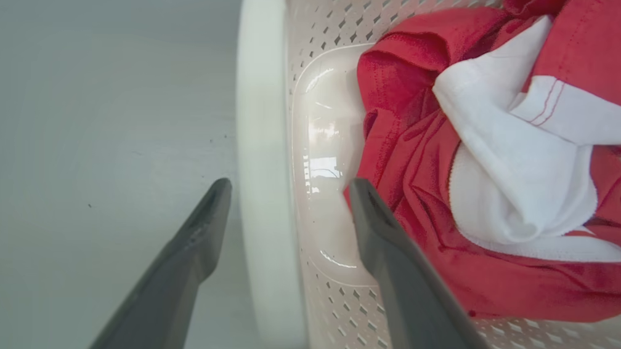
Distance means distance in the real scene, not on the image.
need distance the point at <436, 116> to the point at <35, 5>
The distance is about 10.3 inches.

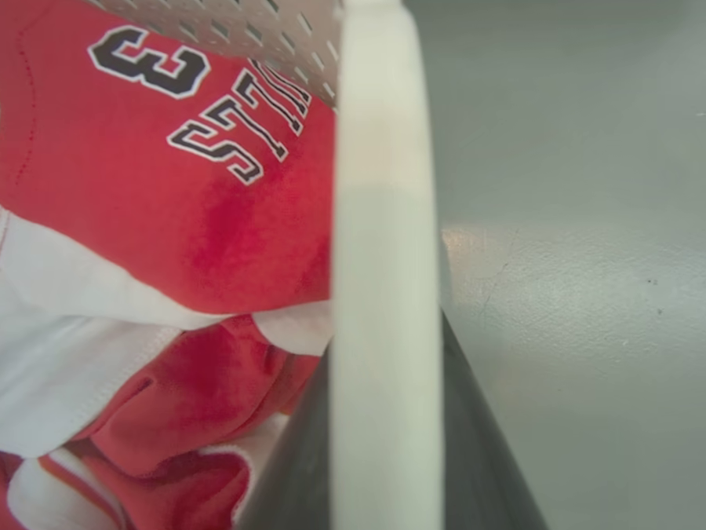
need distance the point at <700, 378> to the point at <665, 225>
The distance is about 2.6 inches.

